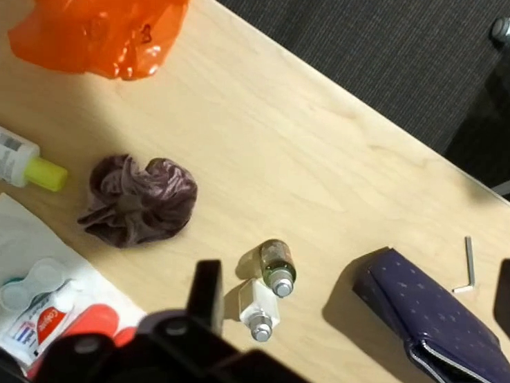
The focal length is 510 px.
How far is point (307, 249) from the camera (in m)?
0.487
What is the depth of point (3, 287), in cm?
46.1
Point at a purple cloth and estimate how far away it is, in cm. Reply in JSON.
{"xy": [143, 201], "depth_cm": 41.9}
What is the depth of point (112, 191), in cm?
43.0
